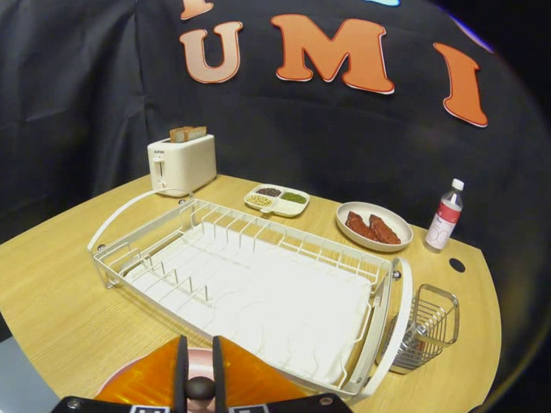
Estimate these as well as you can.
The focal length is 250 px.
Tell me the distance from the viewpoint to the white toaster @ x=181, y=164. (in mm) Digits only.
573
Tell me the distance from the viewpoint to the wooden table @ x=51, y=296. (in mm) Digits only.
256
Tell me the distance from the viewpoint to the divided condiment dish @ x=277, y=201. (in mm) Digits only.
640
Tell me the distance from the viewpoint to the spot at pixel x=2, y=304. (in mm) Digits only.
199
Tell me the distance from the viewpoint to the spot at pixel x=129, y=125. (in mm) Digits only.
878
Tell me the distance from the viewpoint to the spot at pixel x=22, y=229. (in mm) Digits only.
590
